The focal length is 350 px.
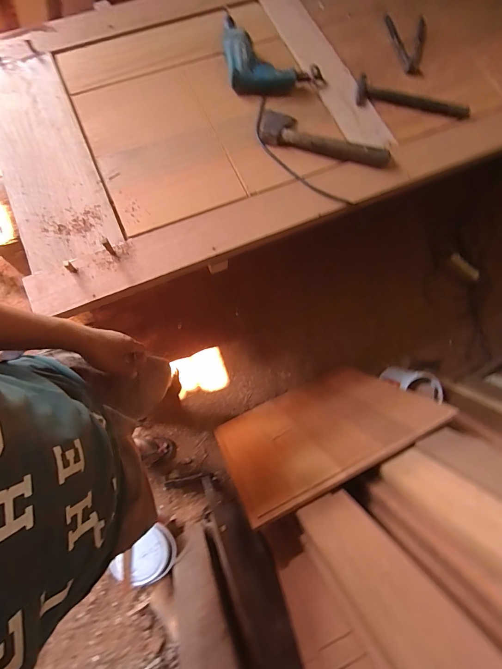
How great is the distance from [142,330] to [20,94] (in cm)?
87.2

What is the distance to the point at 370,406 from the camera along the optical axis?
1.118m

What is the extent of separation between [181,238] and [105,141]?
0.326m

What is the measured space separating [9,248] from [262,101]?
2.365ft

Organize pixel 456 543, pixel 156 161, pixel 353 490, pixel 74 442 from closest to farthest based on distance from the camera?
pixel 74 442
pixel 456 543
pixel 156 161
pixel 353 490

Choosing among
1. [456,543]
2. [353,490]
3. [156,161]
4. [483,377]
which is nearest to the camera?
[456,543]

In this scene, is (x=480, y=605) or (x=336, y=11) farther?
(x=336, y=11)

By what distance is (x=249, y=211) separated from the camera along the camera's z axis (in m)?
0.787

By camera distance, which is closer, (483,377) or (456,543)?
(456,543)

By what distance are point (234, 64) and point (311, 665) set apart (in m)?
1.308

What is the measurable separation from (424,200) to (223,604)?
164.7 cm

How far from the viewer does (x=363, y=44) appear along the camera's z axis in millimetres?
988

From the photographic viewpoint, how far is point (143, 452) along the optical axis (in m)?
1.331

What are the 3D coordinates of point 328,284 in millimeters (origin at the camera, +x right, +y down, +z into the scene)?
(372, -239, 1652)

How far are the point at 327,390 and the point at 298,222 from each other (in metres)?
0.756

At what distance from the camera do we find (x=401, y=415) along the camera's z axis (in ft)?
3.303

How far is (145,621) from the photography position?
122.9 cm

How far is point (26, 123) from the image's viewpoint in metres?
0.836

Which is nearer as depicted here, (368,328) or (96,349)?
(96,349)

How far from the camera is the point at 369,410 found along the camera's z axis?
1.096 meters

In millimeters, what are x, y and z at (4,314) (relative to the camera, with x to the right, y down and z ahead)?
(-324, -26, 455)

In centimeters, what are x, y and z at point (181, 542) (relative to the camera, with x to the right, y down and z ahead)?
(-24.3, 72.8, 121.1)

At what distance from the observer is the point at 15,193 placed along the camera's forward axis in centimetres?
77.1
